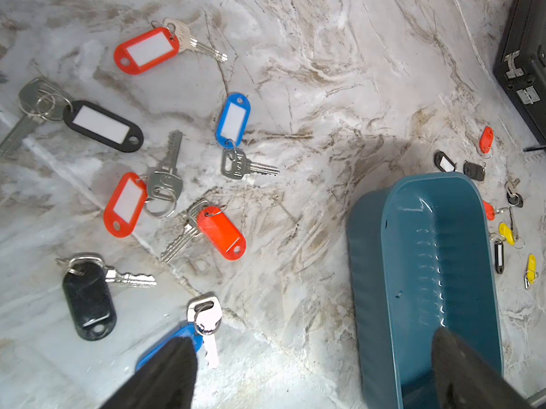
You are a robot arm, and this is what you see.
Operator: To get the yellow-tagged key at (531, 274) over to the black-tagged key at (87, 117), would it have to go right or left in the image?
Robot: left
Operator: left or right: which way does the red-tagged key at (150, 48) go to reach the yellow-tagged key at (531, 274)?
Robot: right
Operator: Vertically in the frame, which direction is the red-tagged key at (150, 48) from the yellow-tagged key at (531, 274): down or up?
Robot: up
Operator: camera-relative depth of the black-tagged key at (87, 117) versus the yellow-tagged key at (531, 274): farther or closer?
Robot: closer
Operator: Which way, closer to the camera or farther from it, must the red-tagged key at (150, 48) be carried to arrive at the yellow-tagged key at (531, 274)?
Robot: farther
